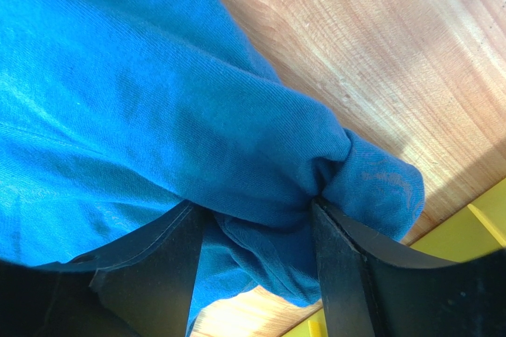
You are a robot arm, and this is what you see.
If I wanted my jaws lined up with the blue cloth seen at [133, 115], how far would I slide sideways?
A: left: 48 millimeters
B: right: 48 millimeters
A
How much approach distance remains between the fingertips and the blue cloth? In millimeters, please.
8 millimeters.
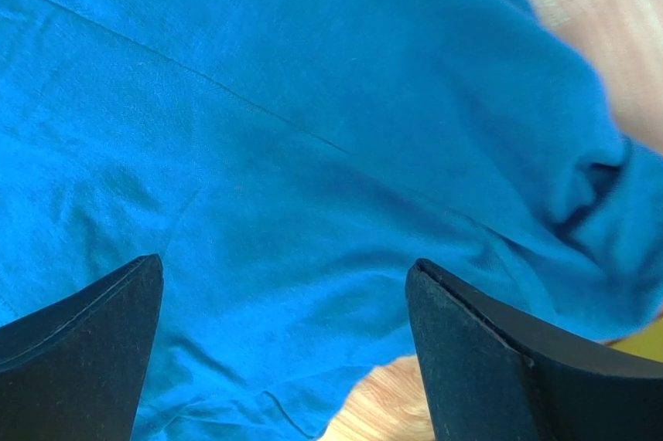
If I wanted my jaws lined up with the blue cloth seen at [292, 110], how far would I slide sideways? In millimeters, please.
Right: 3 millimeters.
How much approach distance remains between the fingertips and the blue cloth?
A: 94 millimeters
B: 31 millimeters
C: 18 millimeters
D: 54 millimeters
D
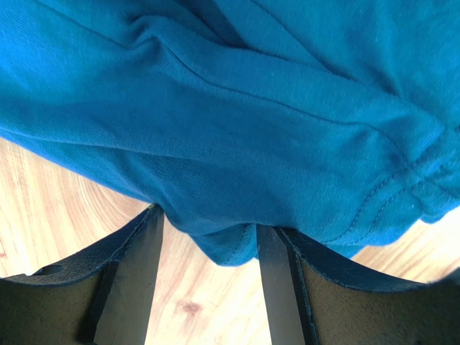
If I wanted my jaws lined up with the blue cloth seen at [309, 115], how far would I slide sideways?
A: right: 33 millimeters
B: left: 33 millimeters
A
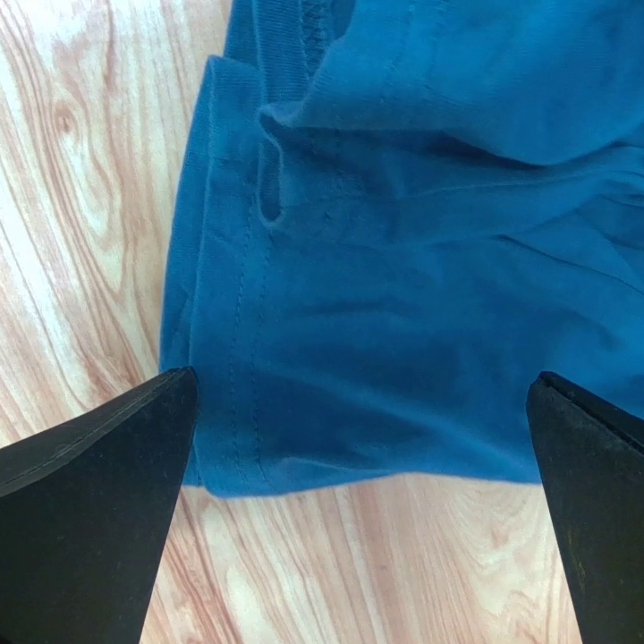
If I wanted my jaws lined up with the blue cloth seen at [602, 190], how far would I slide sideways?
A: right: 64 millimeters
B: left: 64 millimeters
A
